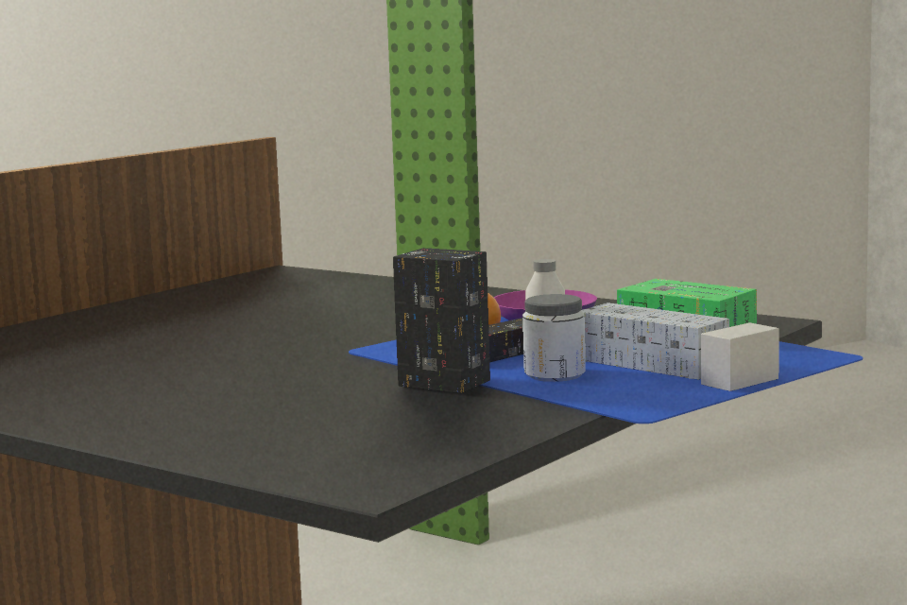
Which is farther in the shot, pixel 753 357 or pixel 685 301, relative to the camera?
pixel 685 301

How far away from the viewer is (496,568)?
137.82 inches

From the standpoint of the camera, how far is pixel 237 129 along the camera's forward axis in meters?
4.29

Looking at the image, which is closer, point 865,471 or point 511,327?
point 511,327

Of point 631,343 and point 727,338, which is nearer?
point 727,338

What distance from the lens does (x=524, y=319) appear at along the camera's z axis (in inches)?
77.27

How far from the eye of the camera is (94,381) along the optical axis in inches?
80.76

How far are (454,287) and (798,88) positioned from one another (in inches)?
144.58

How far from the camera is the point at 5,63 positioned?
3941 mm

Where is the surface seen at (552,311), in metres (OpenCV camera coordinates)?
(0.124, 0.011, 1.936)

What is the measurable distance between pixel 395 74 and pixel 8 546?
152.9cm

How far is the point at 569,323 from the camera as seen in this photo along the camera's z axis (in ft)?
6.37

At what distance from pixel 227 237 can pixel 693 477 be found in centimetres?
176.7

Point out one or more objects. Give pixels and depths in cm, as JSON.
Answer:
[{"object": "jar", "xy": [554, 337], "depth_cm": 193.9}]

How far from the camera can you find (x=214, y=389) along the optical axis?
1983 mm

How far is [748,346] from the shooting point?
6.193 feet

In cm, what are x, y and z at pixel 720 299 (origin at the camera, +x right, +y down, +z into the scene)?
(36.3, -0.4, 210.2)

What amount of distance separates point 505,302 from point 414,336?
436mm
